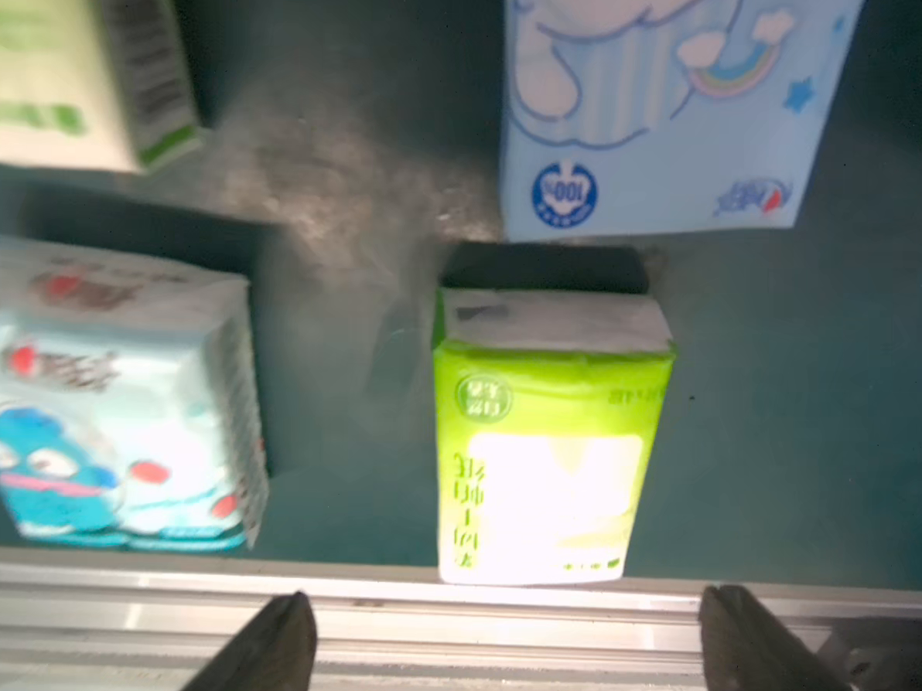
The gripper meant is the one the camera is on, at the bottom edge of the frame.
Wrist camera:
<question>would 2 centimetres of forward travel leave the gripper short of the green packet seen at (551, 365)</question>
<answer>yes</answer>
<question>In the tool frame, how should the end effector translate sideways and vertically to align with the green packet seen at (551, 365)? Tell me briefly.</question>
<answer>It's 1.0 centimetres right and 3.5 centimetres up.</answer>
